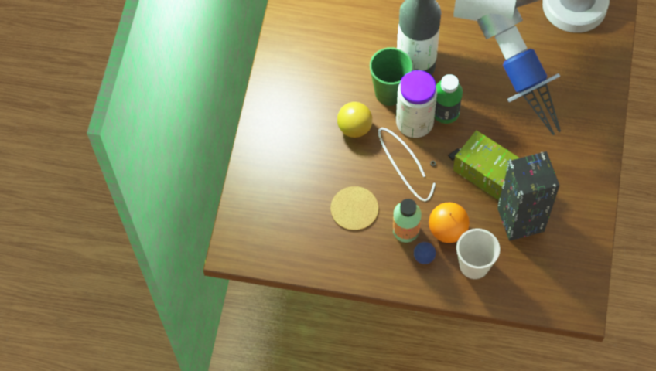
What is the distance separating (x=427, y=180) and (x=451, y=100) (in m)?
0.16

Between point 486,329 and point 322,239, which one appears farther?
point 486,329

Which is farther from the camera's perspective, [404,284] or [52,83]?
[52,83]

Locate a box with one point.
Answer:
(527, 195)

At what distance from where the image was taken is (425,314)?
3.27m

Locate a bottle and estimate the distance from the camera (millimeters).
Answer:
[448,100], 2420 millimeters

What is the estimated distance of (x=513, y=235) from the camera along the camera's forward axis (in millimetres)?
2369

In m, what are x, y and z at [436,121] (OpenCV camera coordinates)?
(0.207, -0.122, 2.498)

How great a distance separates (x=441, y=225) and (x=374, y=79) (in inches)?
12.13

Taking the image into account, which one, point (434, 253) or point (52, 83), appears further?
point (52, 83)

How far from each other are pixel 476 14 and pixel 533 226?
0.39m

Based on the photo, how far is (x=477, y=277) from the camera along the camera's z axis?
7.697 ft

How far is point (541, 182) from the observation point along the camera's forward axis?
2.22 m

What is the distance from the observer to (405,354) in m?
3.22

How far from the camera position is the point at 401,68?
2485mm

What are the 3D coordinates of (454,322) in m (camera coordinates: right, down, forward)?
(0.314, 0.341, 3.254)

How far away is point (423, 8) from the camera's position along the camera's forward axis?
2.34m

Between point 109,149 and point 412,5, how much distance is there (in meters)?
0.66

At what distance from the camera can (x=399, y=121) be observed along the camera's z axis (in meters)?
2.46
